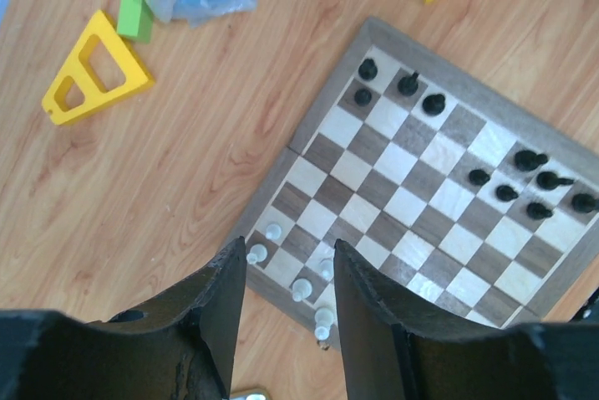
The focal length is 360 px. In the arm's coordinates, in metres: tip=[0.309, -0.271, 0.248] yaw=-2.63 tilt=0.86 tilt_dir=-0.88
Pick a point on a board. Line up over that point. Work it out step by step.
Board: at (366, 184)
Going straight down, the gripper lands at: (332, 212)
Error right in the picture ≈ 0.032 m
Error up in the picture ≈ 0.028 m
Picture right, in the arm's axes = (cos(yaw), sin(yaw)) = (cos(-2.63), sin(-2.63)) = (-0.872, -0.490)
Picture up, in the arm's axes = (-sin(yaw), cos(yaw)) = (0.490, -0.872)
Move = error right × picture right + error up × picture up = 0.032 × (-0.872, -0.490) + 0.028 × (0.490, -0.872) = (-0.014, -0.040) m
Target = tip + move = (0.309, -0.271) + (-0.014, -0.040) = (0.295, -0.311) m
Length of the move = √((-0.014)² + (-0.040)²) = 0.042 m
Lined up before the move (within 0.02 m)? 0.042 ≥ 0.02, so no
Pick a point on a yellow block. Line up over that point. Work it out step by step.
Yellow block: at (76, 71)
Going straight down, the gripper lands at: (332, 212)
Error right in the picture ≈ -0.287 m
Error up in the picture ≈ 0.149 m
Picture right, in the arm's axes = (cos(yaw), sin(yaw)) = (cos(-2.63), sin(-2.63)) = (-0.872, -0.490)
Picture up, in the arm's axes = (-sin(yaw), cos(yaw)) = (0.490, -0.872)
Move = error right × picture right + error up × picture up = -0.287 × (-0.872, -0.490) + 0.149 × (0.490, -0.872) = (0.323, 0.011) m
Target = tip + move = (0.309, -0.271) + (0.323, 0.011) = (0.632, -0.260) m
Length of the move = √(0.323² + 0.011²) = 0.323 m
Lined up before the move (within 0.02 m)? 0.323 ≥ 0.02, so no
